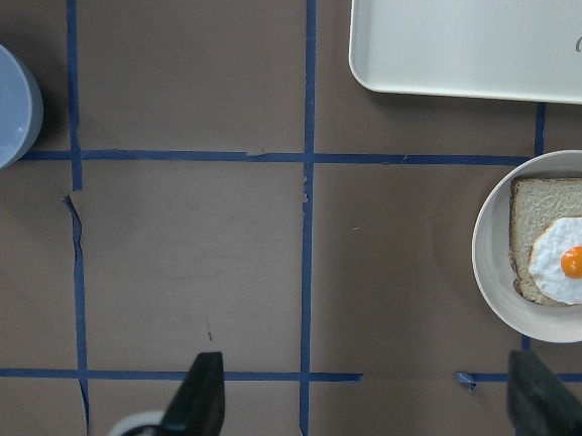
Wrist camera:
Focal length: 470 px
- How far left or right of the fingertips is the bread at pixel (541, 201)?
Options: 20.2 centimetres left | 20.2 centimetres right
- 20.2 centimetres right
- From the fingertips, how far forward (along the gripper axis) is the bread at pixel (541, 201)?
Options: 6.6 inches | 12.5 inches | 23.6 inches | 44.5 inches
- 12.5 inches
